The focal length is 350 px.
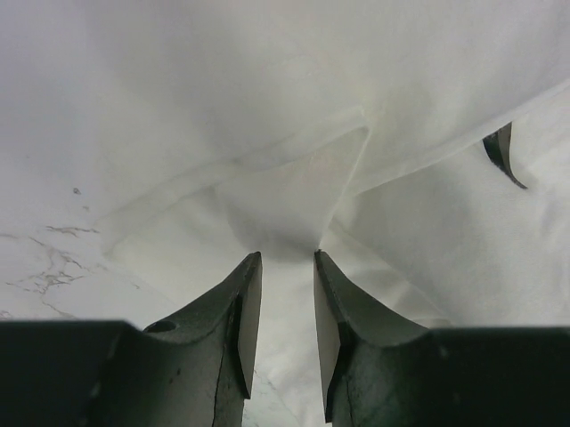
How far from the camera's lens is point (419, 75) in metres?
0.121

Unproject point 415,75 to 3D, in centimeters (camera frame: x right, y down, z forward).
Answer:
(4.4, -4.9, 12.2)

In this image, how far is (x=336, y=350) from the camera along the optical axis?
73 millimetres

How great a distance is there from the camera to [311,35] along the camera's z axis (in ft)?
0.392

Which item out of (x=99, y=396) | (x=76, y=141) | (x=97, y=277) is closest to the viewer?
(x=99, y=396)

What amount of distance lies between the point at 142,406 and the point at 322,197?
12.0 centimetres

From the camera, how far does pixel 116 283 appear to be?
19.5 cm

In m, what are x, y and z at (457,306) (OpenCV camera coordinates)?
(0.079, 0.043, 0.164)

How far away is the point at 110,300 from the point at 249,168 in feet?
0.410

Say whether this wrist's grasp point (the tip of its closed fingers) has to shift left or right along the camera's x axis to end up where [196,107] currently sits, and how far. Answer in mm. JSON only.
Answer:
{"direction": "left", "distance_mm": 35}

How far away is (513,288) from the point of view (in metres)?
0.157

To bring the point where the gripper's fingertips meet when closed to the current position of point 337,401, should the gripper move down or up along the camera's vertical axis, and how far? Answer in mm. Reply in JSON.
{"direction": "down", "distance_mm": 23}

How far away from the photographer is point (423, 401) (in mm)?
36

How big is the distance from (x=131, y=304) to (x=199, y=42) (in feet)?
0.501

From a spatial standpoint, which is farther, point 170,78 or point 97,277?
point 97,277

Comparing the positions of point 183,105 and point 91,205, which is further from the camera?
point 91,205

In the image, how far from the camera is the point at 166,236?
0.173 metres

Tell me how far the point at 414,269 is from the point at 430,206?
31 mm

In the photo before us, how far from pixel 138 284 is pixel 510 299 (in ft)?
0.622

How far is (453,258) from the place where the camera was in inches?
5.94

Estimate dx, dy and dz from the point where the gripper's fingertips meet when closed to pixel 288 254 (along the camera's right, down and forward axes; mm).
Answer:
(1, 1, 22)

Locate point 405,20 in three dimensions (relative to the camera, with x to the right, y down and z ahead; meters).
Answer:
(0.038, -0.065, 0.115)

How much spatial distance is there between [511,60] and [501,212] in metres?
0.059

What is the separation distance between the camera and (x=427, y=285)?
160 mm

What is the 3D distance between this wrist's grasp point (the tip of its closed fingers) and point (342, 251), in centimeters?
3.2

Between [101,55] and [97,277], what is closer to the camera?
[101,55]

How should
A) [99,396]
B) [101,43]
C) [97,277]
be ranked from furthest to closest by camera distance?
1. [97,277]
2. [101,43]
3. [99,396]
